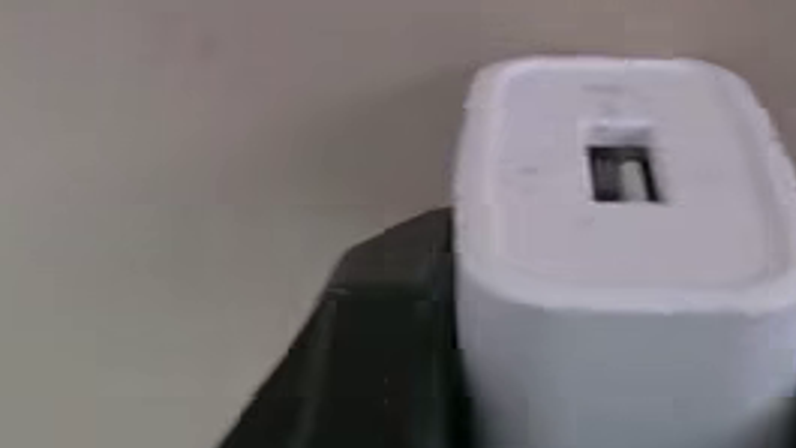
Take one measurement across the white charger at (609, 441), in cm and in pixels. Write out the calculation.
True size: about 2.1 cm
Endpoints: (473, 441), (791, 441)
Apparent size = 791 - 473 = 318 px
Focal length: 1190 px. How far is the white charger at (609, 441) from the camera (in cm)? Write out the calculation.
Depth = focal length * true size / apparent size = 1190 * 2.1 / 318 = 7.9 cm
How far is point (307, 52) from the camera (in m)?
0.11
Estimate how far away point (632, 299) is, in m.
0.07
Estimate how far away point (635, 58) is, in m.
0.10
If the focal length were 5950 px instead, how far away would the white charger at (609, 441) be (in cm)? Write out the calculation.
Depth = focal length * true size / apparent size = 5950 * 2.1 / 318 = 39.3 cm
